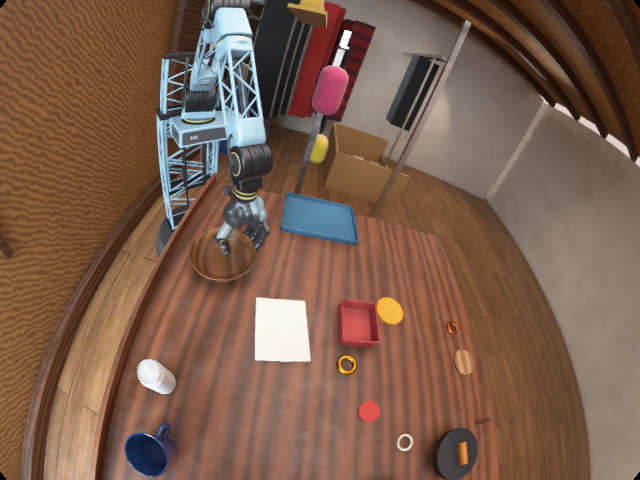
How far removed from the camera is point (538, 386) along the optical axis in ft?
4.818

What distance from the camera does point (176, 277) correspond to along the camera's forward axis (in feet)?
1.949

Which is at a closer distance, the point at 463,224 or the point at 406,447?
the point at 406,447

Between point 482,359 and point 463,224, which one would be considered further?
point 463,224

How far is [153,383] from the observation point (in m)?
0.308

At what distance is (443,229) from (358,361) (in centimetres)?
286.6

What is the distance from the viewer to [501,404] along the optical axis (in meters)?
1.303

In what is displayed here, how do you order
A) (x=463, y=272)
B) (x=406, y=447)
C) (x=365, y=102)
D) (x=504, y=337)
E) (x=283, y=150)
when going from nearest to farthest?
1. (x=406, y=447)
2. (x=504, y=337)
3. (x=463, y=272)
4. (x=283, y=150)
5. (x=365, y=102)

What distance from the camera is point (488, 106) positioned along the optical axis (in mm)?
3163

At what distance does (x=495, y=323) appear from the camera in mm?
1977

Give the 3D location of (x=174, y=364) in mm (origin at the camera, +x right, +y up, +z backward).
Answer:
(-344, -294, -436)

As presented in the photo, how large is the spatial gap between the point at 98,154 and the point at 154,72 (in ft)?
2.625

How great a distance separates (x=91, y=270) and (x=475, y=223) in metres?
4.885

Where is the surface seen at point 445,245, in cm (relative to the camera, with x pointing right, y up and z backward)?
(155.7, -6.8, -267.3)

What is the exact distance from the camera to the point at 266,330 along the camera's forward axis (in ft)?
1.874

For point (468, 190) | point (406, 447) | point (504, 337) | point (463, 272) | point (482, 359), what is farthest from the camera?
point (468, 190)

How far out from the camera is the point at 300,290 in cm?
69.8

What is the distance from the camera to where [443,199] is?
3.672m

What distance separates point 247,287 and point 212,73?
76.3cm

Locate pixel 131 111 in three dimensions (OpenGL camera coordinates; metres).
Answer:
(-1.363, 0.929, -1.159)

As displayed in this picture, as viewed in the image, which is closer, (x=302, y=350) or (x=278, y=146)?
(x=302, y=350)

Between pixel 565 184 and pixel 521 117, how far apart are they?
1630mm

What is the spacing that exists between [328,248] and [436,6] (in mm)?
3673
